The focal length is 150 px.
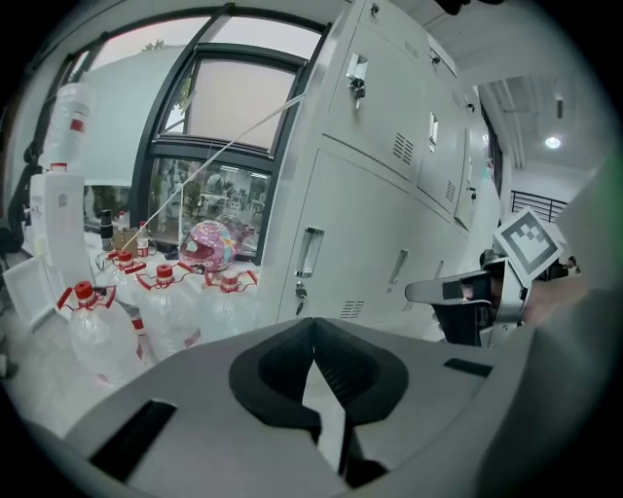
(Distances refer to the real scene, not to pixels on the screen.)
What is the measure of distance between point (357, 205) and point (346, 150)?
0.12 meters

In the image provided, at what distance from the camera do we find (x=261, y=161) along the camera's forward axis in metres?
0.88

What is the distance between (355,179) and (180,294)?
2.321 ft

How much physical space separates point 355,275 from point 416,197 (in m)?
0.29

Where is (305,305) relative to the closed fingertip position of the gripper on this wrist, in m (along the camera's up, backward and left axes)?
(-0.099, -0.251, 0.025)

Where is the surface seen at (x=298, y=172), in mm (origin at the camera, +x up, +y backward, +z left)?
(139, -258, 25)

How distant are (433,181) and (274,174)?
0.90 metres

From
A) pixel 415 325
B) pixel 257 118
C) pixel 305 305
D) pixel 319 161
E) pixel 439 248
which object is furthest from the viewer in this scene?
pixel 257 118

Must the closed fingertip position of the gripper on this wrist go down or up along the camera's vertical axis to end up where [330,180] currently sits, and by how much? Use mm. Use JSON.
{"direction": "up", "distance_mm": 188}

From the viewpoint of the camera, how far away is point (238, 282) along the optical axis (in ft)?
1.95

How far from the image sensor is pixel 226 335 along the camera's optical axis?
1.624 ft

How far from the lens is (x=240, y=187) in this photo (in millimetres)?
931

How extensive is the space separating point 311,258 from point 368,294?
23.2 cm

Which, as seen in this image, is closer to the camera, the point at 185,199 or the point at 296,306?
the point at 296,306

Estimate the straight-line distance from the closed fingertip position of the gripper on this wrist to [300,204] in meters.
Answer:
0.22

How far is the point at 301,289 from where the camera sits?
0.34m

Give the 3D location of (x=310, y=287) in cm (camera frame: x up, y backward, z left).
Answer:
(-9.9, -34.8, 0.4)

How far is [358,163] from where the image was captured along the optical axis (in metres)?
0.29

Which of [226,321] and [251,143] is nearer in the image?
[226,321]

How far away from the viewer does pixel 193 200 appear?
0.85 meters

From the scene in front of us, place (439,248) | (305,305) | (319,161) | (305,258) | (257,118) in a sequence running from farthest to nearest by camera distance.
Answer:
(257,118)
(439,248)
(305,305)
(305,258)
(319,161)

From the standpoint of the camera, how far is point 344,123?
0.813 ft

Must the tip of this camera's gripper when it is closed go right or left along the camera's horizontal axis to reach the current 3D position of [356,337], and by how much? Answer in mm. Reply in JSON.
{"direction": "right", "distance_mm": 18}

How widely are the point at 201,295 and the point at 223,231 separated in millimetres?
408

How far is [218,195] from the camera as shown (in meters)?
0.90

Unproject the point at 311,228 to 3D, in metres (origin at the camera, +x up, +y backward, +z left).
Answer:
(0.039, -0.303, 0.002)

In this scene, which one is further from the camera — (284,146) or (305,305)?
(284,146)
